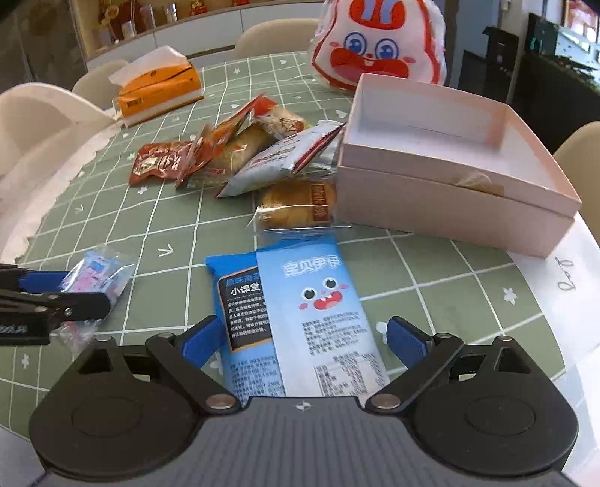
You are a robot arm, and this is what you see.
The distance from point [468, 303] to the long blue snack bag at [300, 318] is 0.111 m.
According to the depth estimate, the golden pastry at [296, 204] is 0.195 m from the camera.
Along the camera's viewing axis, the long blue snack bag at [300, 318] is 0.144 m out.
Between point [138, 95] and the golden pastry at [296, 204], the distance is 0.405 m.
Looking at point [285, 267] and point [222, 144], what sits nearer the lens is point [285, 267].
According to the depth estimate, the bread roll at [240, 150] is 0.255 m from the camera.
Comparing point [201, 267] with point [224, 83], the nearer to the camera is point [201, 267].
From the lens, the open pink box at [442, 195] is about 0.170 m away.
